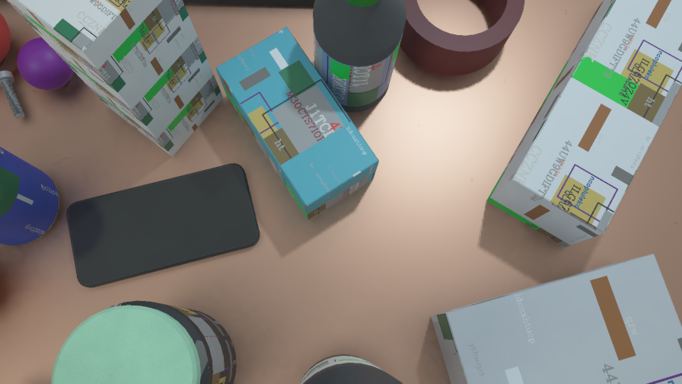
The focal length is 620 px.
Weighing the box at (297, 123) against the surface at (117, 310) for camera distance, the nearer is the surface at (117, 310).
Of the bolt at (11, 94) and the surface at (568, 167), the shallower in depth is the surface at (568, 167).
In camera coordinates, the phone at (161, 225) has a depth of 503 mm.
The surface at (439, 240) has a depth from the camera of 515 mm.
